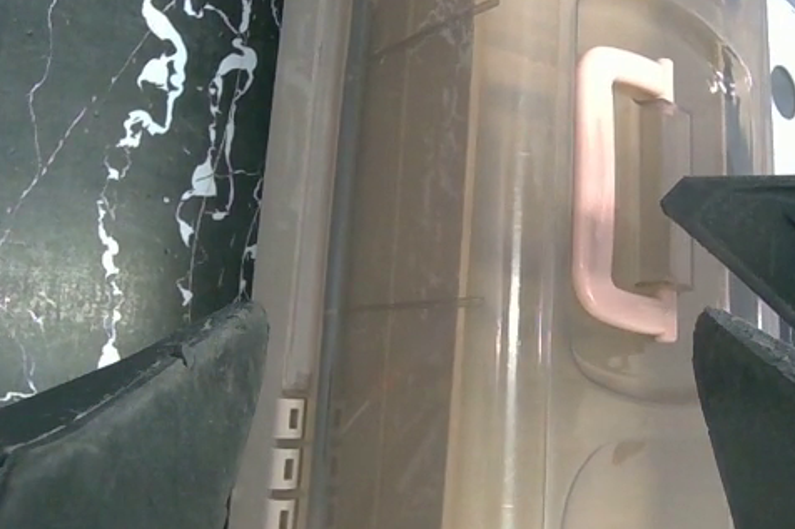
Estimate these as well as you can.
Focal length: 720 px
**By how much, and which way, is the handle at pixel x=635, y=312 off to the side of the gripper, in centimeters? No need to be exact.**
right by 6 centimeters

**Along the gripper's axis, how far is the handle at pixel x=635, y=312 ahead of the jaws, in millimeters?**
76 millimeters

